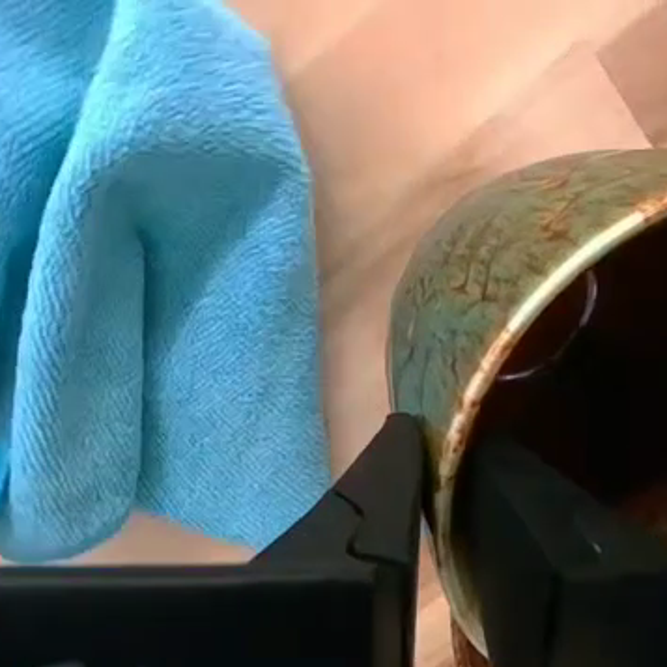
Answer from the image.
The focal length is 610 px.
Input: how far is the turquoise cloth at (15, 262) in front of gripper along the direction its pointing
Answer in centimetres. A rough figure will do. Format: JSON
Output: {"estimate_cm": 6}
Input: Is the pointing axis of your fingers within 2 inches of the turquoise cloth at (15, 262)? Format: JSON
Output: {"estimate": false}
